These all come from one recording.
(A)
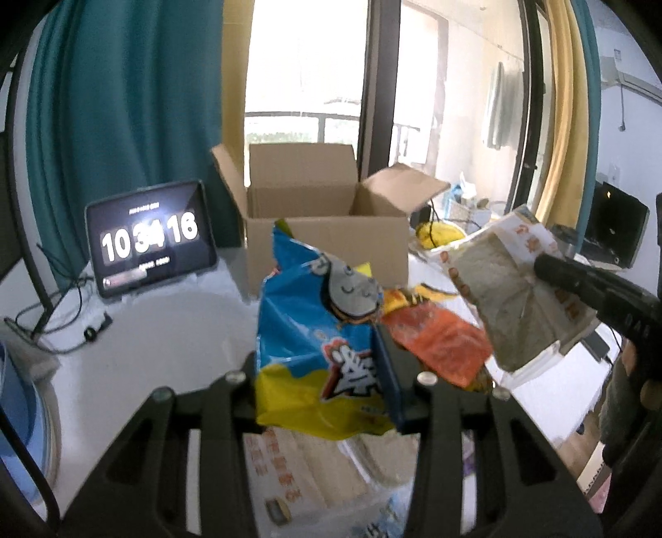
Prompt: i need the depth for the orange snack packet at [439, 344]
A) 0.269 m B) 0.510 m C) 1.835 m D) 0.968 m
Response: A

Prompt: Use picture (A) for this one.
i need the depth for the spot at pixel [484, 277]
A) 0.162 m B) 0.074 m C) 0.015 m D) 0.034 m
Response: A

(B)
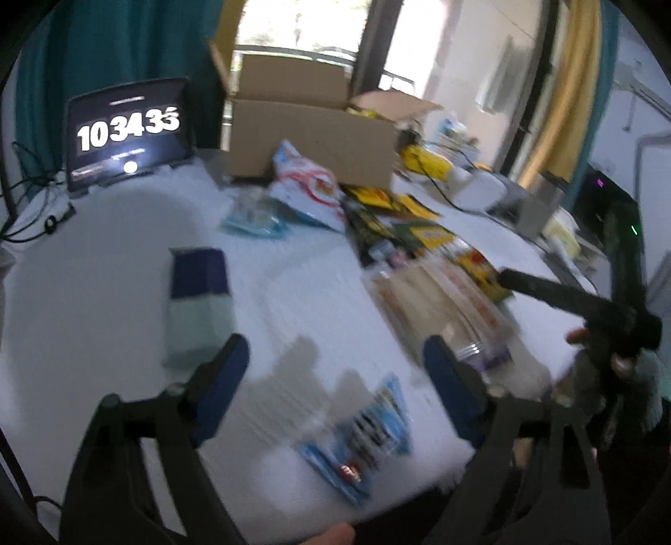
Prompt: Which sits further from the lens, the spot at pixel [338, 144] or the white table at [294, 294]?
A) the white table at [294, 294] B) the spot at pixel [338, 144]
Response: B

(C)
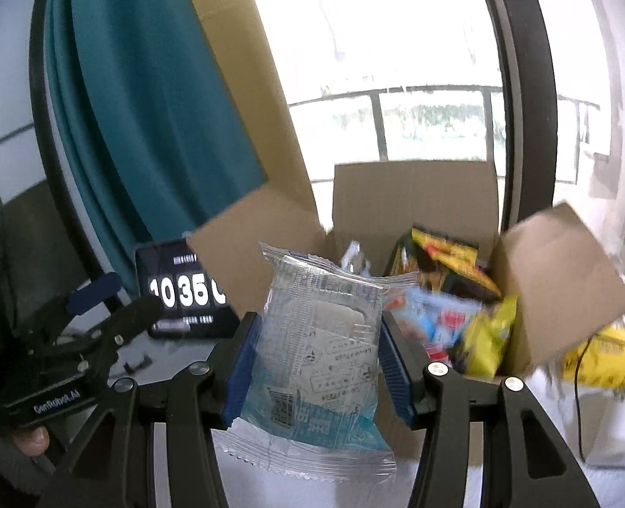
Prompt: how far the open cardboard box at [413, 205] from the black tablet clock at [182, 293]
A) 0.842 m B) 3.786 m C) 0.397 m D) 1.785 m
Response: C

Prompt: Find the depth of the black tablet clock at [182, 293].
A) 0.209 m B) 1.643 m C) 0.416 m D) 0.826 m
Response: C

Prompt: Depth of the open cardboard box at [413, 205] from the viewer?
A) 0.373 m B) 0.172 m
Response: A

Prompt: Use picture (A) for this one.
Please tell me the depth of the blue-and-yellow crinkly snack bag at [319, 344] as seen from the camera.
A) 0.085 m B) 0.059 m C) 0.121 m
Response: A

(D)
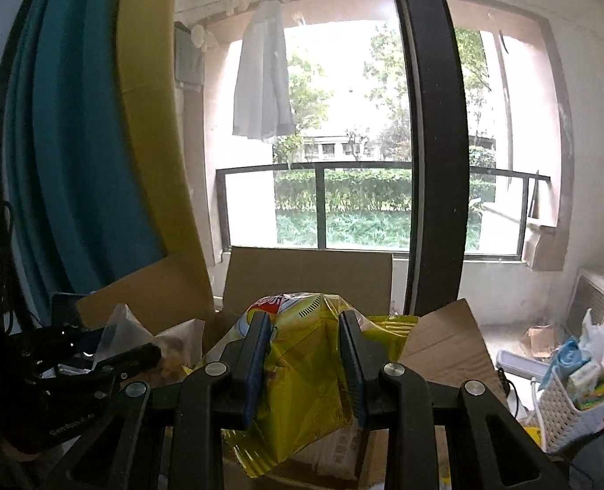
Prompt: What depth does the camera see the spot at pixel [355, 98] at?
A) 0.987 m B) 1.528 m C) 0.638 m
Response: B

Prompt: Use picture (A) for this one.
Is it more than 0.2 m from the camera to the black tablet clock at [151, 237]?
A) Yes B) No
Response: A

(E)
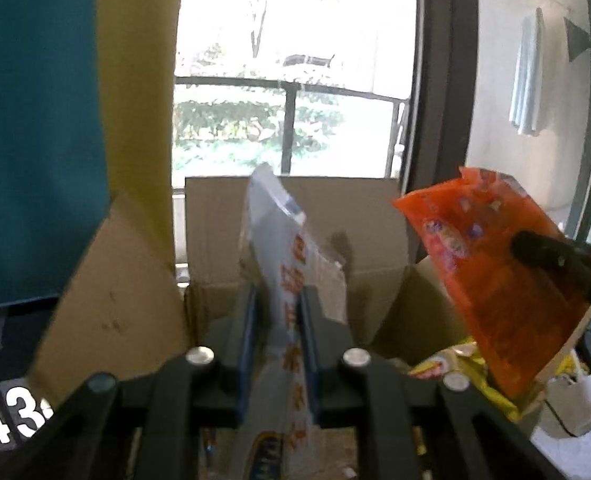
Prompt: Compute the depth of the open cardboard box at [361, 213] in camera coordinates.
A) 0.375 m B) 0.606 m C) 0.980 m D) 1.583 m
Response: A

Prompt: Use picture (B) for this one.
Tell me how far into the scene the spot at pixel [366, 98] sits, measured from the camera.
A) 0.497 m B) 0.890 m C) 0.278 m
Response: A

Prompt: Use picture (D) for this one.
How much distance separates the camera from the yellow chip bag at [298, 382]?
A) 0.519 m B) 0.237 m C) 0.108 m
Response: C

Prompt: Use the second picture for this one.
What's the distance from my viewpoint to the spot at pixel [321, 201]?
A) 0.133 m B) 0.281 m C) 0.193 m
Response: B

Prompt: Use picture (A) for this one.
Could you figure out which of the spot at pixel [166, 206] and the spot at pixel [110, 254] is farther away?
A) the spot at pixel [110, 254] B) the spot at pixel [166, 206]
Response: B

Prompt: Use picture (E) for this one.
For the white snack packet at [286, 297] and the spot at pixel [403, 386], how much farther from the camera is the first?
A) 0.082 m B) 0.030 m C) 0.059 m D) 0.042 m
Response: D

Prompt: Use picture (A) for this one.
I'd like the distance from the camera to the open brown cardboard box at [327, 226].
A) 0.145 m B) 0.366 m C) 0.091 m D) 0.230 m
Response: B

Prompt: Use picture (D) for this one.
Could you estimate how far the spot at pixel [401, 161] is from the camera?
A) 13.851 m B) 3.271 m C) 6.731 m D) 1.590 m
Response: D

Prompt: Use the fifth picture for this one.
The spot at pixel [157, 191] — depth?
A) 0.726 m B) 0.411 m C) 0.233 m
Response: C

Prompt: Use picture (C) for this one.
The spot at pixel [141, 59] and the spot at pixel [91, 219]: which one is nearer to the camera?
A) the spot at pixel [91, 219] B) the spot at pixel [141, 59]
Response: B

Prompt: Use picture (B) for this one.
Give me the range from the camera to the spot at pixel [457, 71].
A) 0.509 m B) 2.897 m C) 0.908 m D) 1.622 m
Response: D

